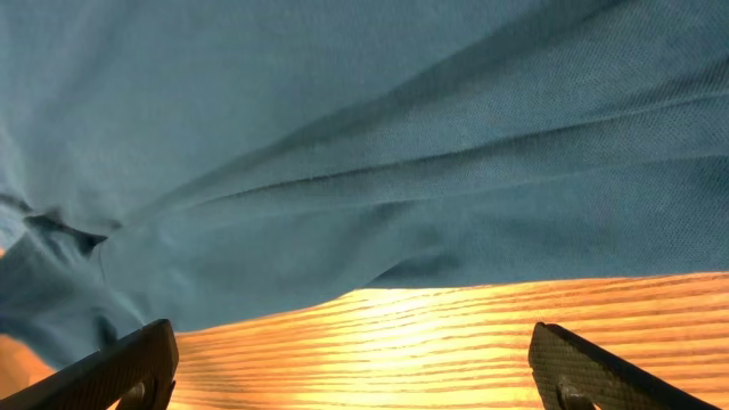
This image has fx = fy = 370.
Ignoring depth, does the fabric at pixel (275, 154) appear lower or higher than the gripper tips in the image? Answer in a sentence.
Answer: In the image, the fabric at pixel (275, 154) appears higher than the gripper tips.
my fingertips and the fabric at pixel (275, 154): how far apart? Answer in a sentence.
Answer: The fabric at pixel (275, 154) sits 16.7 cm from the gripper's fingertips.
